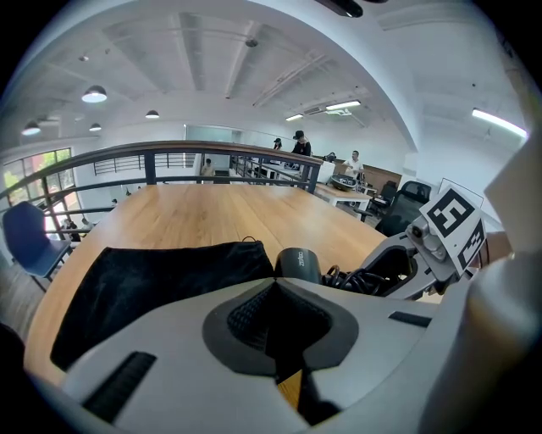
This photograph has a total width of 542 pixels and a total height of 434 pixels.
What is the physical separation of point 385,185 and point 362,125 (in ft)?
7.029

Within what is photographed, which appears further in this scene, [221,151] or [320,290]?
[221,151]

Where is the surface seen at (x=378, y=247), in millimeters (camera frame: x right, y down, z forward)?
(181, 55, 175)

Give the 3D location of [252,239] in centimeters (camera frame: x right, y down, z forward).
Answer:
(-4.6, 5.8, 30.4)

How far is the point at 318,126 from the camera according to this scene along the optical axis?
4749 mm

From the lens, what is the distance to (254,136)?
5.273 meters

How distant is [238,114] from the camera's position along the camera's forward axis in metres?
4.643

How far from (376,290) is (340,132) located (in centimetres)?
565.7

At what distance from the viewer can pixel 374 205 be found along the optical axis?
10.590 ft

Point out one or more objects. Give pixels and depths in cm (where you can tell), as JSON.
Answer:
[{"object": "bag", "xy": [161, 280], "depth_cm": 15.4}, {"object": "dryer", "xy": [299, 261], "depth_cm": 14.1}, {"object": "railing", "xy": [170, 157]}]

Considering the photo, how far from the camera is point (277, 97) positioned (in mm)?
3820

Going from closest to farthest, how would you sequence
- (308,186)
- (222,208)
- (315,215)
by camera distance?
(222,208), (315,215), (308,186)

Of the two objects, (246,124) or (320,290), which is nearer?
(320,290)

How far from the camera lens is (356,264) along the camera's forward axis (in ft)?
0.888

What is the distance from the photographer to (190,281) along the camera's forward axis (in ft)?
0.553

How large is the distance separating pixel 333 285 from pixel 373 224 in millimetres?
3441

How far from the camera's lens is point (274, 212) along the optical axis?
468 millimetres

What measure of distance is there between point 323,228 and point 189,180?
2.692 feet
